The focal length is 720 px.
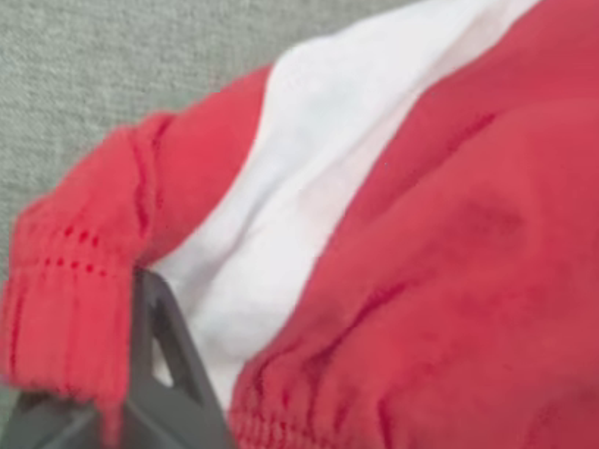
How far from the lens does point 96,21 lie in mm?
157

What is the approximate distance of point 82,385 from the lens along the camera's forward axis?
0.08 metres

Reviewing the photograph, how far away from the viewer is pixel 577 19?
186mm

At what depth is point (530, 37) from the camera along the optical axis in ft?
0.59
